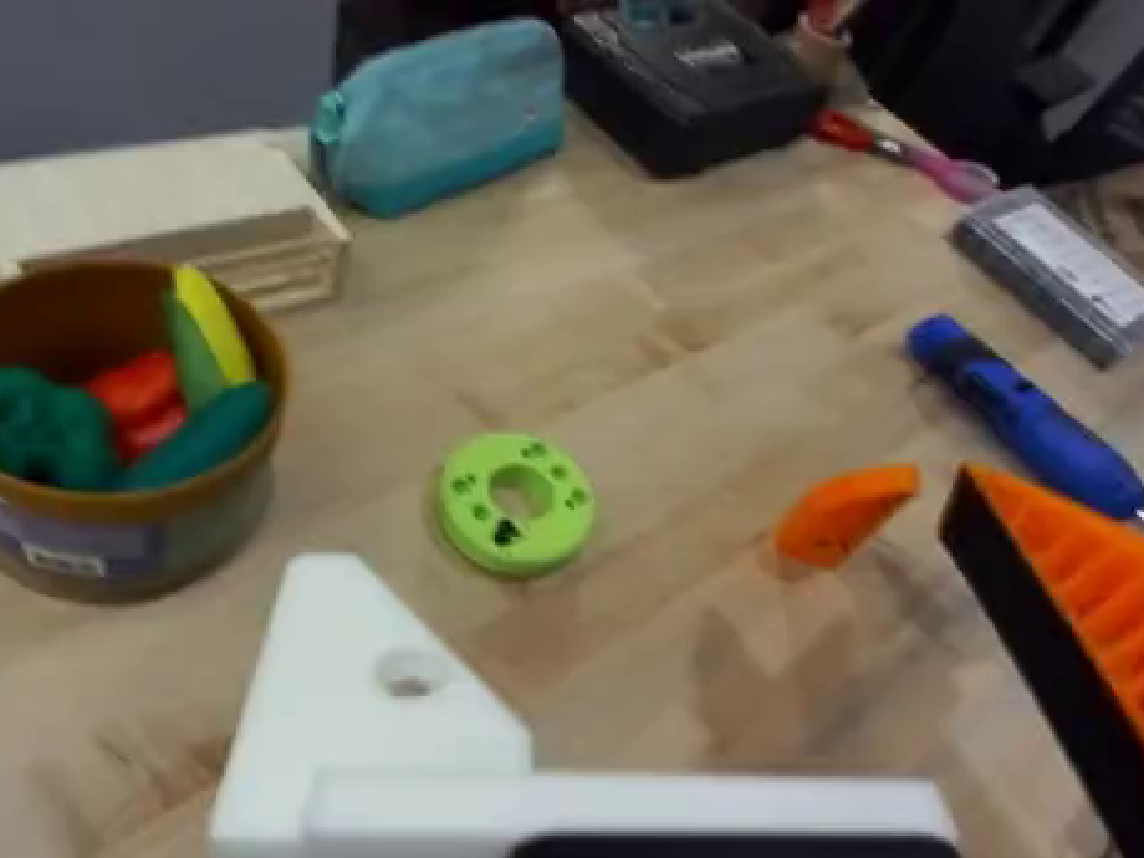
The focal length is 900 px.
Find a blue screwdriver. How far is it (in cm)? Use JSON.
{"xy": [1030, 421], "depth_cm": 65.8}
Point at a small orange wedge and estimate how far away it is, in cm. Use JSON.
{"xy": [846, 513], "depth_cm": 51.4}
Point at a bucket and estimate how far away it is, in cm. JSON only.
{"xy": [103, 448], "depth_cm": 38.0}
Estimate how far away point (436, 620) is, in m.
0.456
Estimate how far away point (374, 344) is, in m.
0.561
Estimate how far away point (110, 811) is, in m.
0.362
